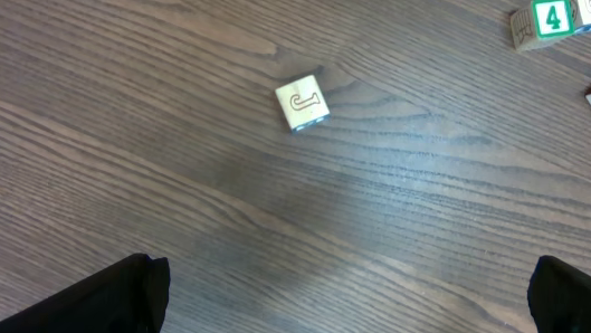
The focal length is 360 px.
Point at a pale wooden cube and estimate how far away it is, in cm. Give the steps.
Location: (301, 96)
Edges: (294, 81), (312, 124)
Size in pixels = √((312 - 294)² + (124 - 81)²) = 47 px
True size ≈ 3.3 cm
Depth = focal length × true size / size in pixels = 360 × 3.3 / 47 = 25.3 cm
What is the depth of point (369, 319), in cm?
28.2
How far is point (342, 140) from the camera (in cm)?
28.6
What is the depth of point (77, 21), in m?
0.278
